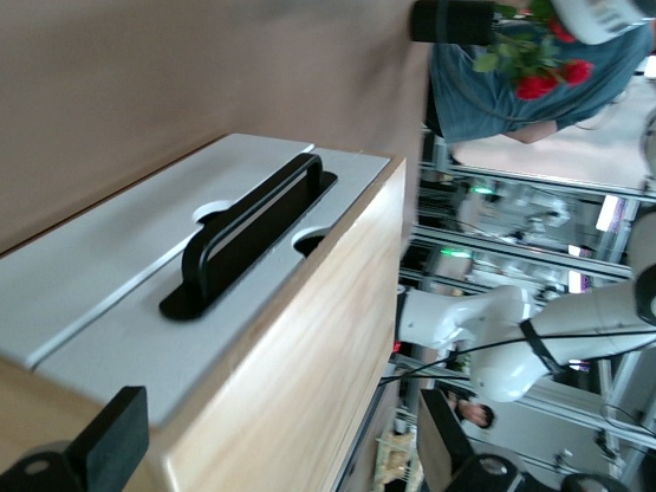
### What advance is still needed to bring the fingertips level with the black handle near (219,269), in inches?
Roughly 4.7 in ahead of the tips.

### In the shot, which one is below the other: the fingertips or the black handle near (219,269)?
In the shot, the fingertips are below the black handle near (219,269).

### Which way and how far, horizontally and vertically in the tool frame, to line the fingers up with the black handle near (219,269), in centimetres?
Move the gripper 4.8 cm left and 2.4 cm up.

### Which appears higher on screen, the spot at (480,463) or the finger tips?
The finger tips are higher in the picture.

